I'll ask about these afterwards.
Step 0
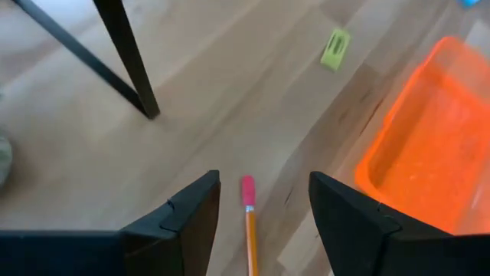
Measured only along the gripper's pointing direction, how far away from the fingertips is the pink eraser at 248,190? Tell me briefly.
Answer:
0.088 metres more.
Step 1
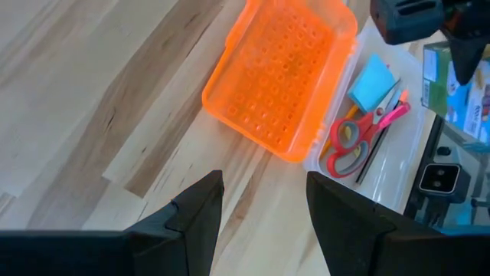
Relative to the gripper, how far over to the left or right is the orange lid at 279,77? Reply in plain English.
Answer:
0.030 metres to the right to line up with the orange lid at 279,77.
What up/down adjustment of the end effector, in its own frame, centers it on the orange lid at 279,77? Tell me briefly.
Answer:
Just 0.025 metres up.
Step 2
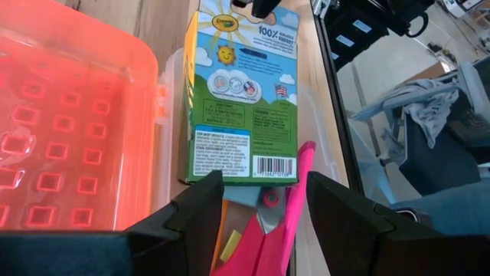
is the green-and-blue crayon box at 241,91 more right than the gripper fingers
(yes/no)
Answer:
No
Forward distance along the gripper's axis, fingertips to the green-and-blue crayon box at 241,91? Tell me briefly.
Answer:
About 0.058 metres along the axis.
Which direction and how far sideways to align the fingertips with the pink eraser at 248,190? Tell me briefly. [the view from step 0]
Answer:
I'd say 0.009 metres to the left.
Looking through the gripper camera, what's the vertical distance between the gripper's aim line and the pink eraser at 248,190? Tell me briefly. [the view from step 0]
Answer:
Estimate: 0.057 metres down.
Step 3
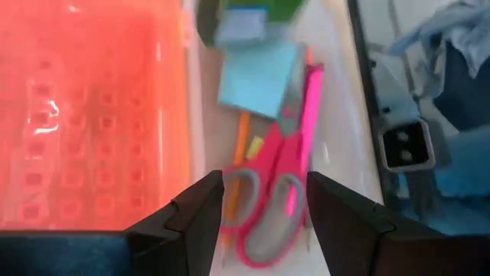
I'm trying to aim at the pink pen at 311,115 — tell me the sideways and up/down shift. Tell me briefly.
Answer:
Adjust 0.042 metres to the right and 0.005 metres up.
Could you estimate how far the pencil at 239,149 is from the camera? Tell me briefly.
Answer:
Estimated at 0.186 metres.
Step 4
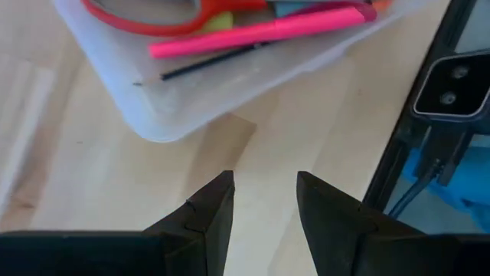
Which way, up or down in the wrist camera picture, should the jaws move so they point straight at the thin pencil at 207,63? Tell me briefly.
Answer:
I'd say up.
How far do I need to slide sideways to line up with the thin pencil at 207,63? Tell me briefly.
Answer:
I'd say 0.035 metres to the left.
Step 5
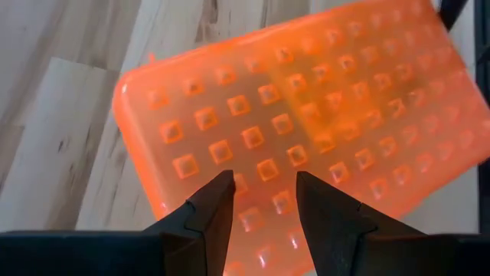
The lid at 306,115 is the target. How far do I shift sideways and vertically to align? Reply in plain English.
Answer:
0.021 metres to the right and 0.023 metres up to line up with the lid at 306,115.
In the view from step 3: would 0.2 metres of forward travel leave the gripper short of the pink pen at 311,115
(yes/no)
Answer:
No
